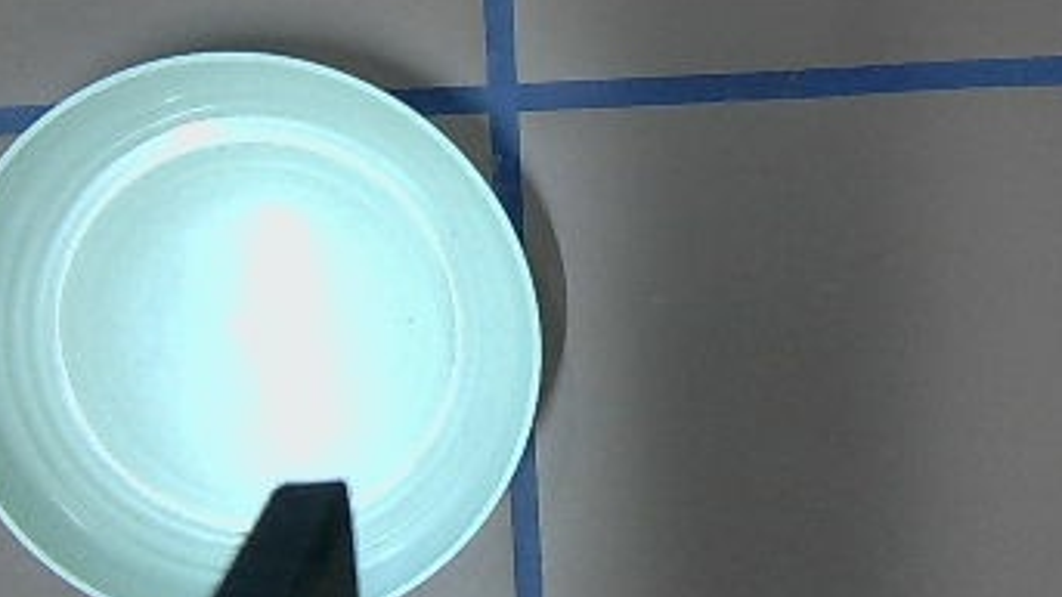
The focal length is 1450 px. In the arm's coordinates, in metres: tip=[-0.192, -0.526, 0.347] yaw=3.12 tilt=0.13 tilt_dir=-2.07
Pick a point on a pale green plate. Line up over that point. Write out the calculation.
Pale green plate: at (233, 279)
Going straight down, the gripper lands at: (678, 196)
Offset right in the image ≈ -0.151 m
Offset up in the image ≈ -0.025 m
Image right, in the arm's axes = (cos(yaw), sin(yaw)) = (cos(3.12), sin(3.12)) = (-1.000, 0.022)
Image up, in the arm's axes = (-sin(yaw), cos(yaw)) = (-0.022, -1.000)
Move = offset right × image right + offset up × image up = -0.151 × (-1.000, 0.022) + (-0.025) × (-0.022, -1.000) = (0.152, 0.022) m
New position = tip + move = (-0.192, -0.526) + (0.152, 0.022) = (-0.040, -0.504) m
Length of the move = √(0.152² + 0.022²) = 0.154 m
Lined up already (within 0.02 m)? 0.154 ≥ 0.02, so no
